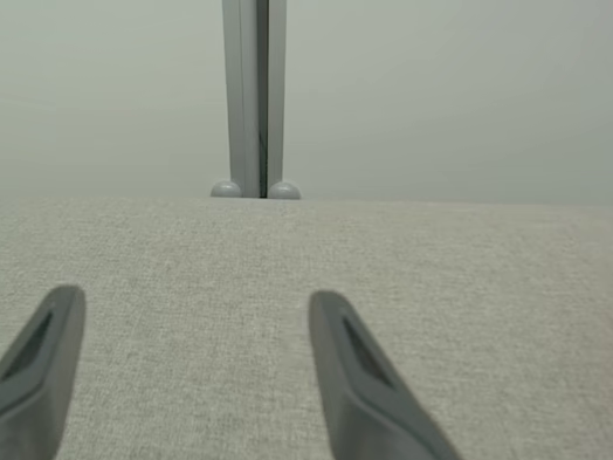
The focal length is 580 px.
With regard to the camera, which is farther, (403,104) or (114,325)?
(403,104)

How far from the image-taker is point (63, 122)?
67.5 cm

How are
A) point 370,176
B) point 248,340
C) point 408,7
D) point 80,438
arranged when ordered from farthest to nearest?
point 370,176
point 408,7
point 248,340
point 80,438

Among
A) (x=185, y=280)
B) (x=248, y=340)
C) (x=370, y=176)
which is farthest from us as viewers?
(x=370, y=176)

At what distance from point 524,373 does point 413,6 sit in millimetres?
455

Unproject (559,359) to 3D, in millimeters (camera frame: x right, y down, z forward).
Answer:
(105, 55, 258)

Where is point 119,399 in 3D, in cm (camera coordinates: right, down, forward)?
(-7.5, 6.8, 21.7)

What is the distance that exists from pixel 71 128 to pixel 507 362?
0.593 m

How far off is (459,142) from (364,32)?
0.160 meters

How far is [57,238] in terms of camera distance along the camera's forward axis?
0.341m

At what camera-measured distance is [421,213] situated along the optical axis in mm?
393

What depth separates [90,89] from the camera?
65.4 centimetres

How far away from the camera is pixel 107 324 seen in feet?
0.850

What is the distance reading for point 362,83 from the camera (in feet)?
2.124

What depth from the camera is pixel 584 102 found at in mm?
644

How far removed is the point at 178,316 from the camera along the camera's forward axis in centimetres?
26.9

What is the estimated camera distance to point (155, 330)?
0.258 metres

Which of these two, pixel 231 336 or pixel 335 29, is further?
pixel 335 29

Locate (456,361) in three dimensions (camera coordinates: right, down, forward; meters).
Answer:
(0.062, 0.055, 0.252)

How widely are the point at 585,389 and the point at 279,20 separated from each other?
0.490 metres

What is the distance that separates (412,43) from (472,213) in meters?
0.290

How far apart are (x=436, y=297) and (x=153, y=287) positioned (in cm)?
14.3
